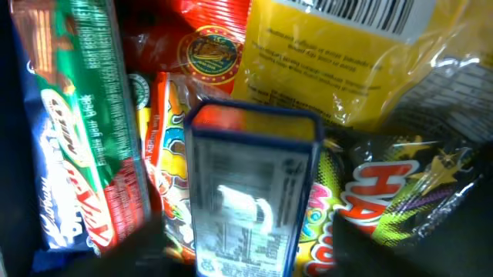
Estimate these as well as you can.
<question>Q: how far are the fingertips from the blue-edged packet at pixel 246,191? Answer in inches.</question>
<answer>1.2</answer>
